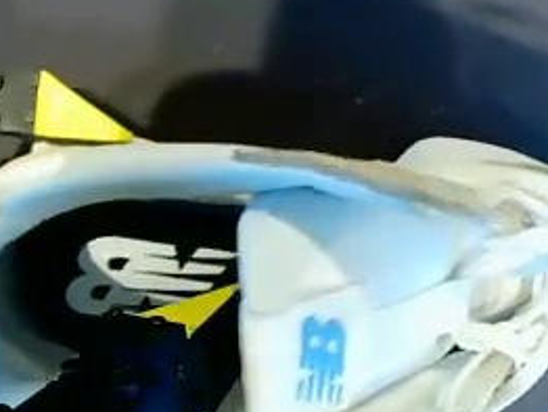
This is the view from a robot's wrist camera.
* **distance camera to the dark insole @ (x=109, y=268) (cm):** 14
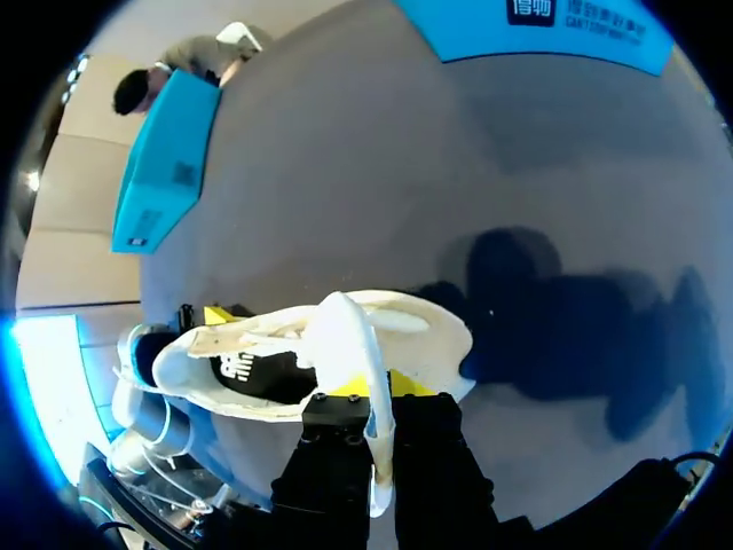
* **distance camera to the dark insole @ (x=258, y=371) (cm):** 20
